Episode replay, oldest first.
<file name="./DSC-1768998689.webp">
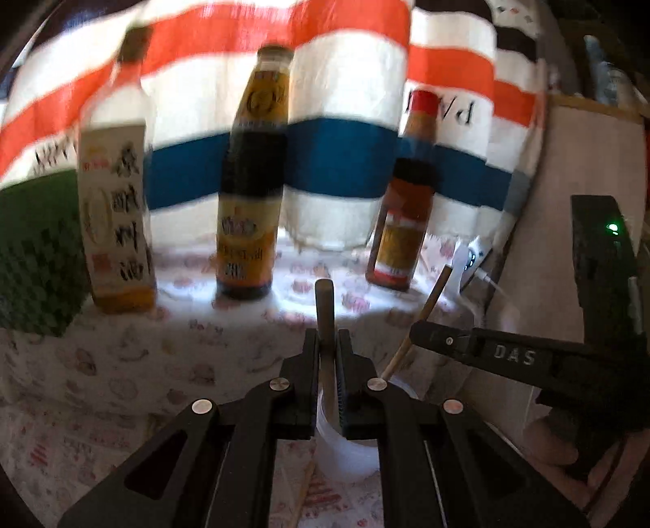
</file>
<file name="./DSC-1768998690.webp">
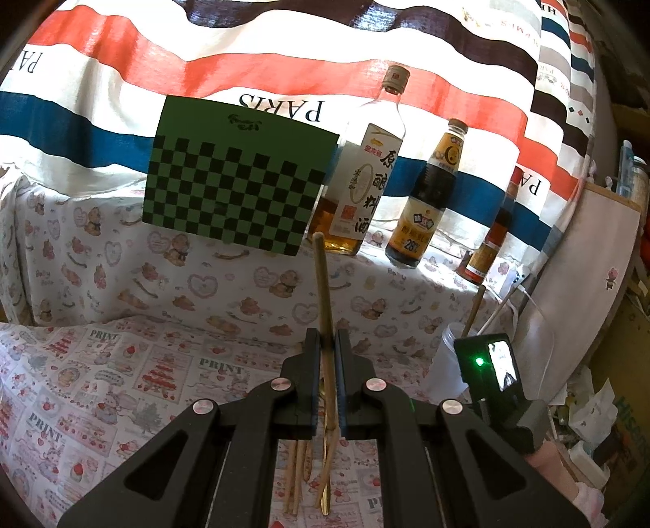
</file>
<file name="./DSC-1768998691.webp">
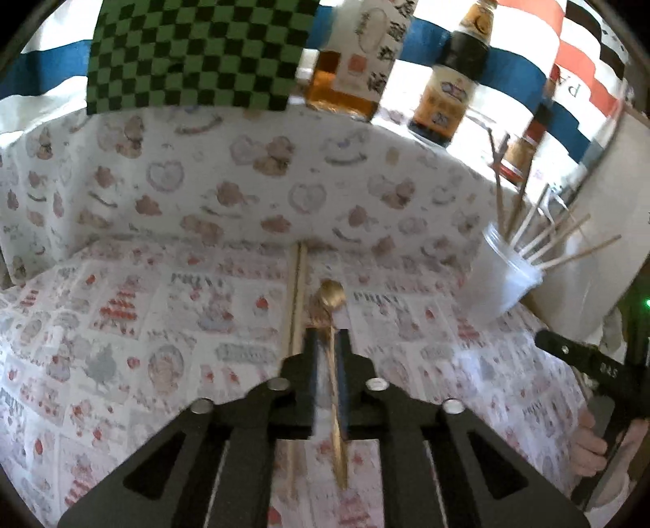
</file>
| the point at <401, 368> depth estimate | 196 millimetres. |
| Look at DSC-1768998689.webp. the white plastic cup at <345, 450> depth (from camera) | 161 millimetres. |
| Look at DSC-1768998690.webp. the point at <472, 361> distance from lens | 167 millimetres. |
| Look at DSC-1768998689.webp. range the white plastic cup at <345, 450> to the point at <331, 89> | 278 millimetres. |
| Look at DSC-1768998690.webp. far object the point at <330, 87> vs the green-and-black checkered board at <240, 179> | The point at <330, 87>. |
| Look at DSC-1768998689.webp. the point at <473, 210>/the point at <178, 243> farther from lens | The point at <473, 210>. |
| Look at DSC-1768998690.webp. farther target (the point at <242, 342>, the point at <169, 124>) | The point at <242, 342>. |
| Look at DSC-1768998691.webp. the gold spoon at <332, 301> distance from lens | 223 millimetres. |
